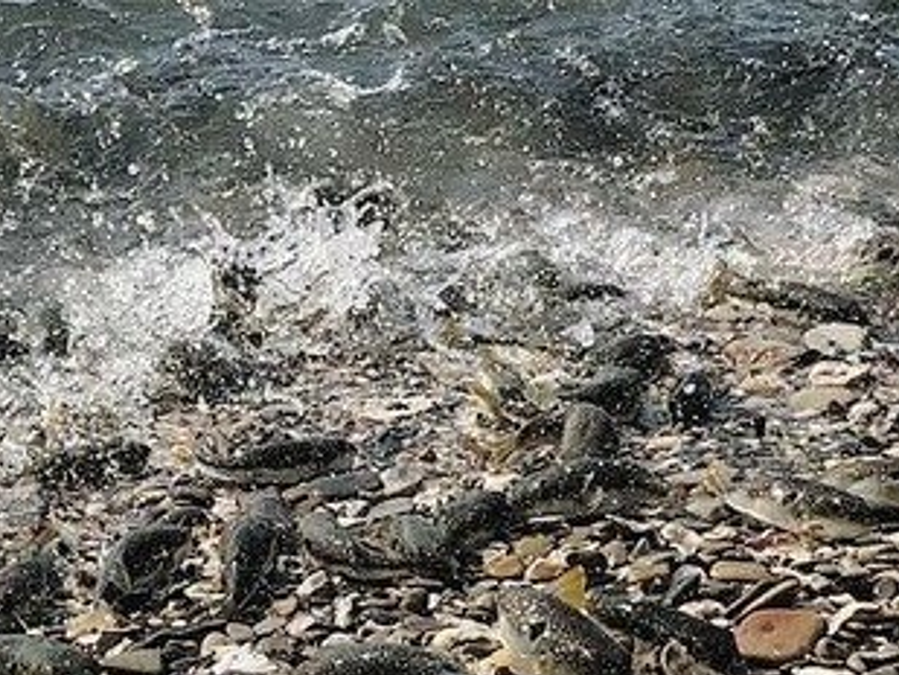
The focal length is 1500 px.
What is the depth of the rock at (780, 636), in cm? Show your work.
Edges: (733, 629), (826, 629)
Real span ≈ 37.5 cm
Span in the image = 826 - 733 = 93 px
Depth = focal length · real span / span in the image = 1500 · 37.5 / 93 = 604.8 cm
